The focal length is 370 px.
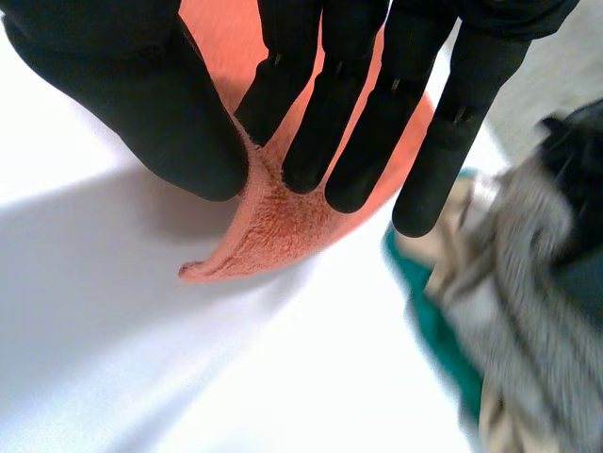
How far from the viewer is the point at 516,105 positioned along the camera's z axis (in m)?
0.551

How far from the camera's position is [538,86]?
52.3 cm

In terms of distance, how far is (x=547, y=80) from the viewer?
1.684 feet

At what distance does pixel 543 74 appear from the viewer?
51.3 cm

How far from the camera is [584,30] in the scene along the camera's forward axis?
46.7 cm

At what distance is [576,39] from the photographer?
47.5 cm
